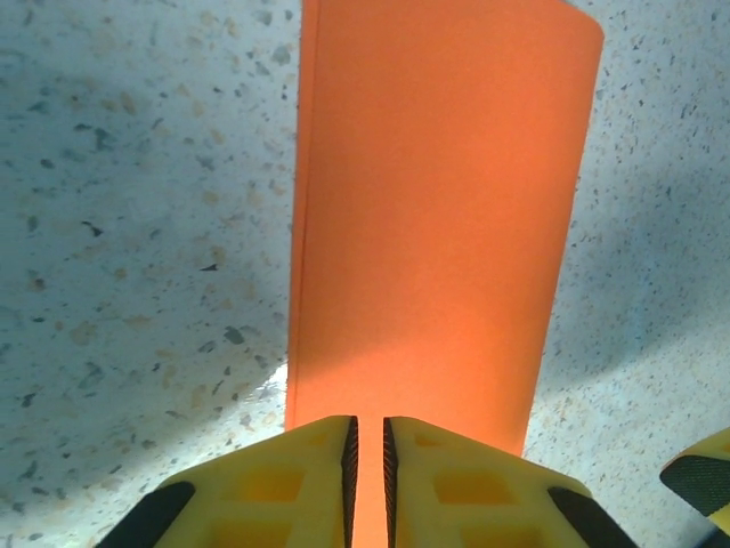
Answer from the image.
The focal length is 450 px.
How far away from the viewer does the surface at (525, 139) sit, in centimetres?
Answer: It's about 12.7 cm away.
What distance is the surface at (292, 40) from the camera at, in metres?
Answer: 0.087 m or so.
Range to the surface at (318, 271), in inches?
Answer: Close to 4.1 in.
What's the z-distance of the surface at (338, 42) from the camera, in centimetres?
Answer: Approximately 9.2 cm.
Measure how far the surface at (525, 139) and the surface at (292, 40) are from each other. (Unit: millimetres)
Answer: About 73 mm apart.
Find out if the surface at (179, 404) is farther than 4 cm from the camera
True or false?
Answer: True.
